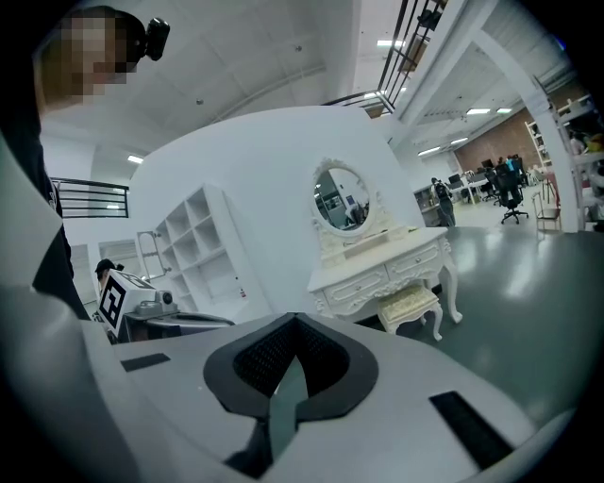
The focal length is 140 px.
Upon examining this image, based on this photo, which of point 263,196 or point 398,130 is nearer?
point 263,196

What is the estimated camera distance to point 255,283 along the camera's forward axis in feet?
4.094

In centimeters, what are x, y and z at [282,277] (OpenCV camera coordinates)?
(-17.2, 33.4, 126.0)

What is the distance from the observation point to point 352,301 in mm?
783

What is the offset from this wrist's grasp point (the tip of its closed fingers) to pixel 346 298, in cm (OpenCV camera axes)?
(27.4, 28.8, 68.0)

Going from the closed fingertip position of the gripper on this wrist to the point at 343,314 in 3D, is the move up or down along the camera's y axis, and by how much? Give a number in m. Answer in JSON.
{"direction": "down", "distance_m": 0.405}

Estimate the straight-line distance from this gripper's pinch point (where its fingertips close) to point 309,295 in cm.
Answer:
121.0

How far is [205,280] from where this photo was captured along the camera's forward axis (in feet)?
4.580

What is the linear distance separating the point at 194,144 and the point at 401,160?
4.582 m

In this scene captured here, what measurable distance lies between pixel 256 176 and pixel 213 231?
664mm

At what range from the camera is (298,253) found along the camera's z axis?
1.220 metres

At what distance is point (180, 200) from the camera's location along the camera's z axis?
53.13 inches

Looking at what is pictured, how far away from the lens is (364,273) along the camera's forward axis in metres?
0.767

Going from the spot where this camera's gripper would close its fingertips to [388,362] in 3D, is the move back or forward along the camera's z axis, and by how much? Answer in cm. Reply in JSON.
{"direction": "back", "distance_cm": 6.2}

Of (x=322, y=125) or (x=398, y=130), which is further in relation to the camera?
(x=398, y=130)

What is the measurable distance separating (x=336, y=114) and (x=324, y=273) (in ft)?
4.765

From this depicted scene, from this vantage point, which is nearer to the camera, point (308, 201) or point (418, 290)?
point (418, 290)

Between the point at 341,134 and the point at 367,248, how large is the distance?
3.386 feet

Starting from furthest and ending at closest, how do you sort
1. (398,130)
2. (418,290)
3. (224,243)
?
1. (398,130)
2. (224,243)
3. (418,290)

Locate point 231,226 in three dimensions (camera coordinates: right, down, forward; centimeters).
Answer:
(-65.2, -13.2, 124.6)

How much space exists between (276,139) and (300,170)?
16.33 inches

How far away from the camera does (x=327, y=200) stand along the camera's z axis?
3.818ft

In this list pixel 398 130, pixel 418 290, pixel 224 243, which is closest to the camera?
pixel 418 290

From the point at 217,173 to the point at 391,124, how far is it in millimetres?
3495

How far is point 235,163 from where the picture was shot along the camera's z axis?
4.083ft

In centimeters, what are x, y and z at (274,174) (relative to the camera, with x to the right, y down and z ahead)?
(-24.6, -59.3, 119.8)

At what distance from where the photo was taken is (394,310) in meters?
0.733
